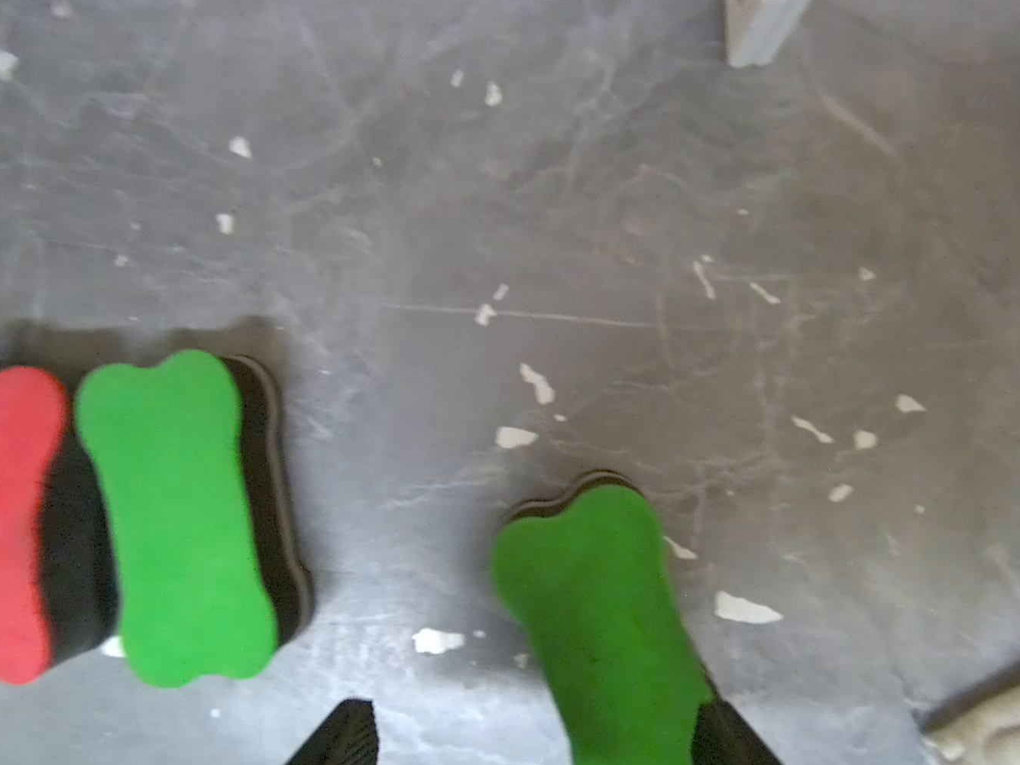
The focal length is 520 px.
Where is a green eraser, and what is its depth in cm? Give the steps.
Position in the image: (578, 563)
Edge pixels: (547, 679), (682, 625)
Size in pixels = sqrt((682 - 547)^2 + (679 - 625)^2) = 145 px
Actual size: about 3.1 cm
Distance = focal length * actual size / size in pixels = 520 * 3.1 / 145 = 11.1 cm
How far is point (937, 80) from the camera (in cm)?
12.1
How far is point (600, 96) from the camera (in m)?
0.125
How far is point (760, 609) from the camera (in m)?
0.131
